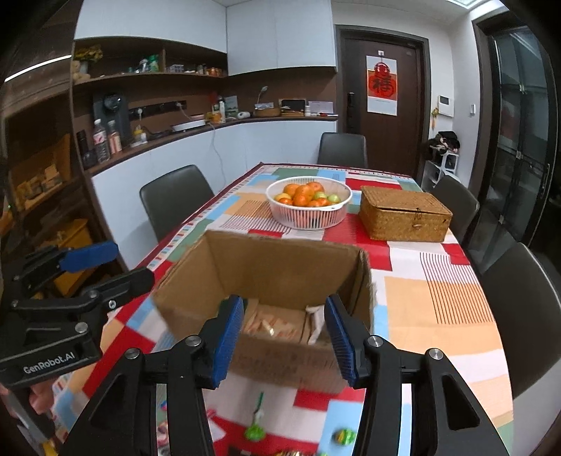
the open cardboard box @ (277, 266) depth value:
31 centimeters
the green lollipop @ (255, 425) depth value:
19 centimeters
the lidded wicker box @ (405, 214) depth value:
48 centimeters
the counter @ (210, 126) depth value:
141 centimeters
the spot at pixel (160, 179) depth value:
80 centimeters
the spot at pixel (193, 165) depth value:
96 centimeters
